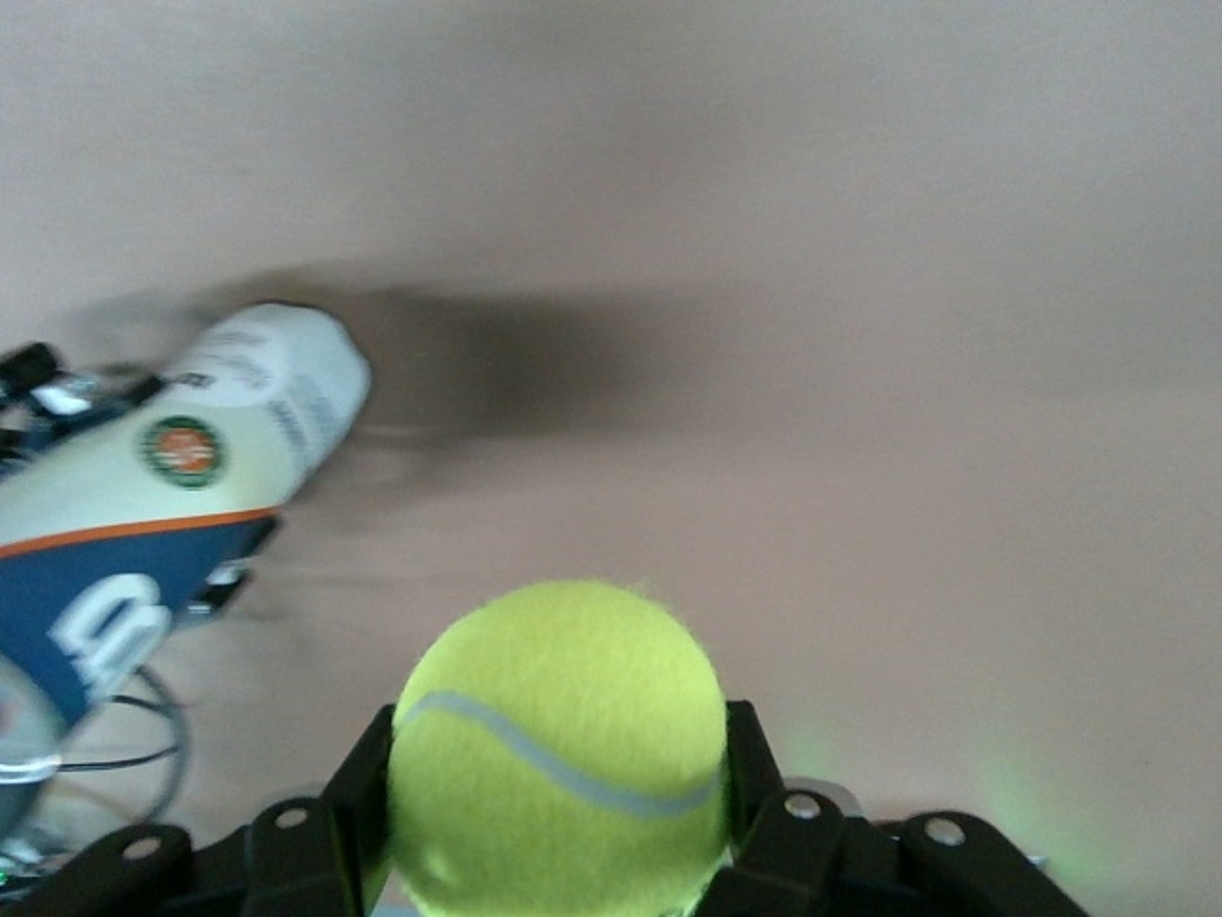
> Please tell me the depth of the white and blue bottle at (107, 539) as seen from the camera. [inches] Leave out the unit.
9.2
